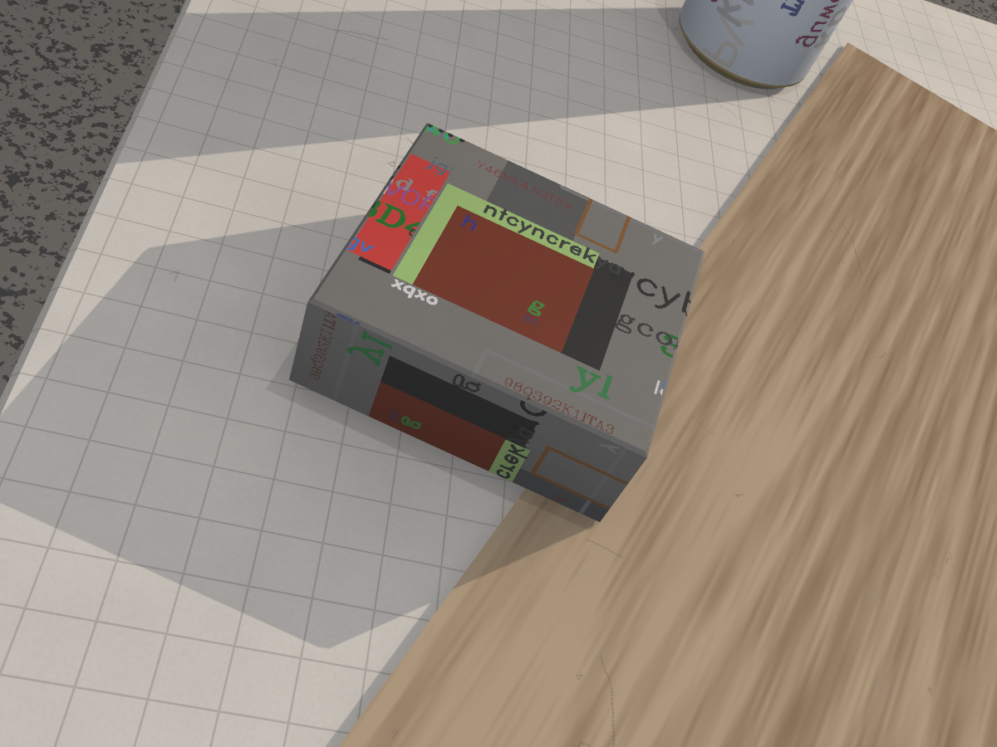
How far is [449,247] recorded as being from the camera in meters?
0.239

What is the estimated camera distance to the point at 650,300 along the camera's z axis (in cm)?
24.8

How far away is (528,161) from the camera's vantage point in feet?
1.040

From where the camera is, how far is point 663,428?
264 millimetres

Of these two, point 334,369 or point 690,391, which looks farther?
point 690,391

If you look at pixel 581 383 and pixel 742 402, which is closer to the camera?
pixel 581 383

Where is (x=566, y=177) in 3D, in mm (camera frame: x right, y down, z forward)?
(21, -60, 318)

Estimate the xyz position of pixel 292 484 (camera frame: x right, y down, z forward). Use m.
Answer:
(-0.044, 0.024, 0.225)

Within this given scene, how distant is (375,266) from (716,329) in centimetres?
10.9

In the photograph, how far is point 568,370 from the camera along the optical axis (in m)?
0.226

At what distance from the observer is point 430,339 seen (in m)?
0.220

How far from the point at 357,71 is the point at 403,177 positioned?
0.086 meters

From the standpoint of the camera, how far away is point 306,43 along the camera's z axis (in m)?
0.320

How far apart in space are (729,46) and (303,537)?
245 mm

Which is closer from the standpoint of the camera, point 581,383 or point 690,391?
point 581,383

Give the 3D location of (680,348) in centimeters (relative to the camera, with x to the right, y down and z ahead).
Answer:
(4.9, -0.7, 28.3)

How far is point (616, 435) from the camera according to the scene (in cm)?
21.9

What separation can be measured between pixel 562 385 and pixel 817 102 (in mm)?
218

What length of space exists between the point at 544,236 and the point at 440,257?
0.029 meters

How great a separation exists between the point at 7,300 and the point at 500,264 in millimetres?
1004

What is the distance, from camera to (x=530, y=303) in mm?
236
